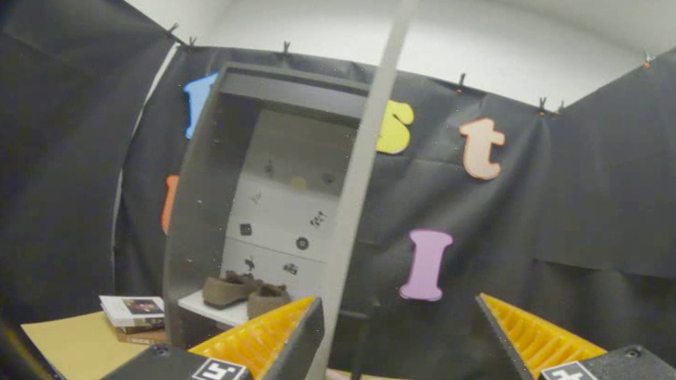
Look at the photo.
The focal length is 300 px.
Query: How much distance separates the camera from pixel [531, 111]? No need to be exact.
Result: It's about 100 centimeters away.
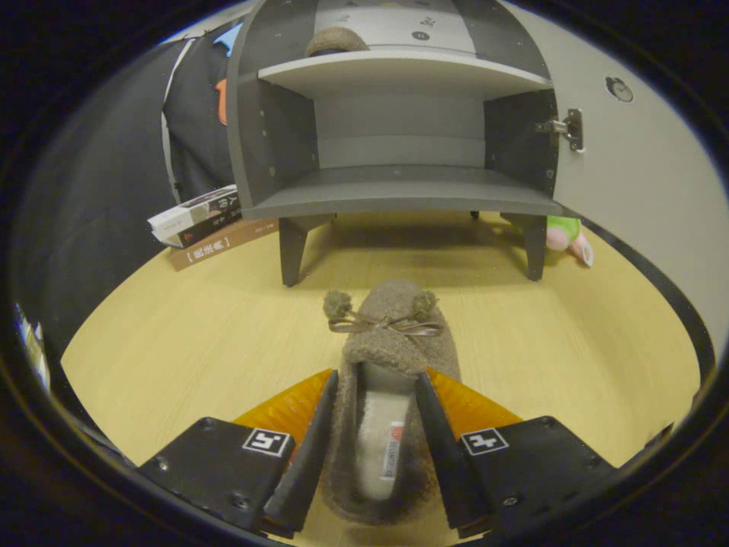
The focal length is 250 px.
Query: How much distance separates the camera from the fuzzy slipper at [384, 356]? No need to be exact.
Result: It's about 13 centimeters away.
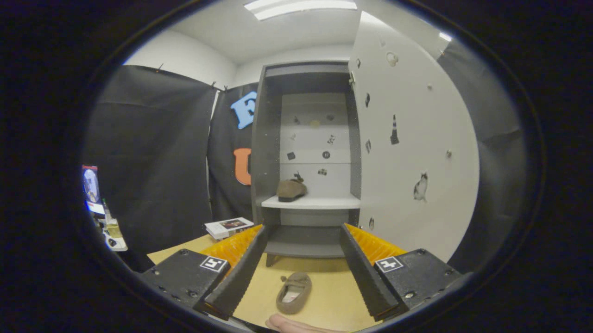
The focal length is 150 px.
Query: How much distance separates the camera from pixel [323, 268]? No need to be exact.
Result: It's about 47 centimeters away.
